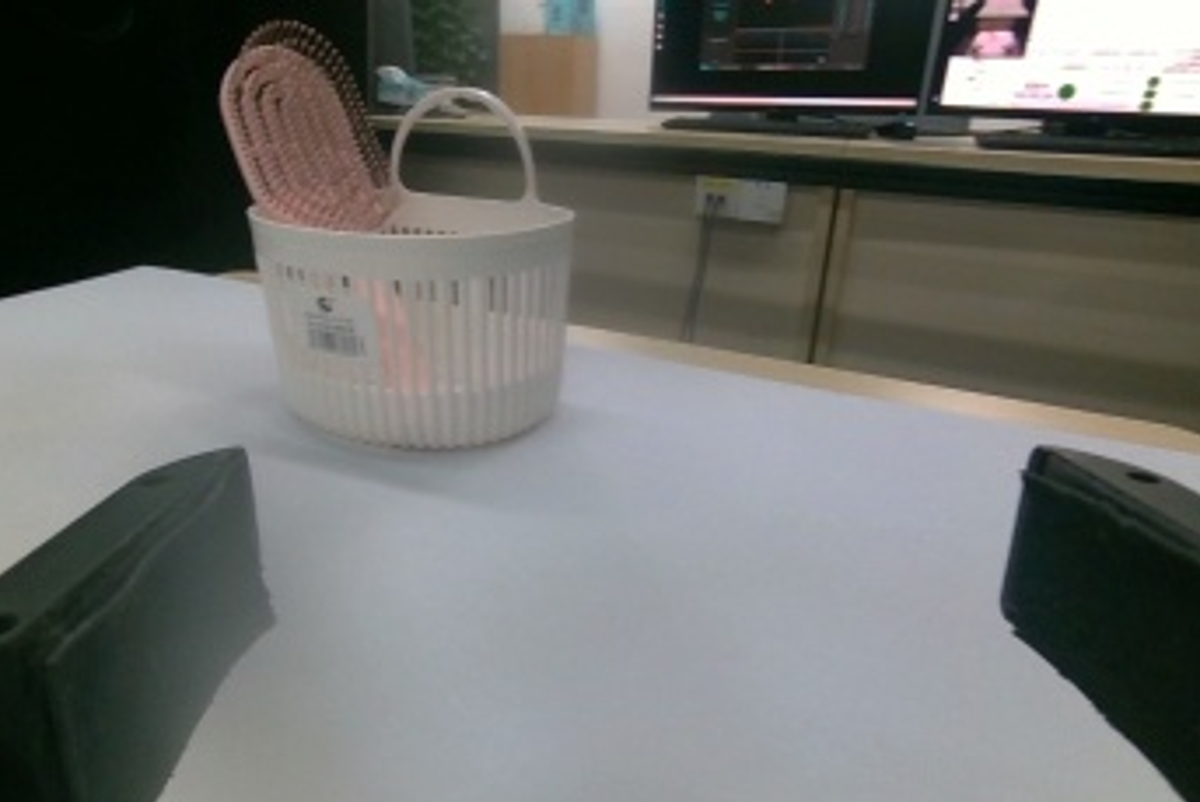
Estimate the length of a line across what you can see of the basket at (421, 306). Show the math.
Actual size ≈ 14.1 cm
Edge pixels: (269, 304), (567, 246)
Apparent size = √((567 - 269)² + (304 - 246)²) = 304 px
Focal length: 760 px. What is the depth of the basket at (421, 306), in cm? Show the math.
Distance from the camera = focal length · actual size / apparent size = 760 · 14.1 / 304 = 35.2 cm
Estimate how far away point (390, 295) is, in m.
0.318
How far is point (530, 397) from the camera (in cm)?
36.6
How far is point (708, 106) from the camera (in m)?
1.782
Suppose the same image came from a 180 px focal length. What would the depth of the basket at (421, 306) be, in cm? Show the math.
Distance from the camera = focal length · actual size / apparent size = 180 · 14.1 / 304 = 8.3 cm
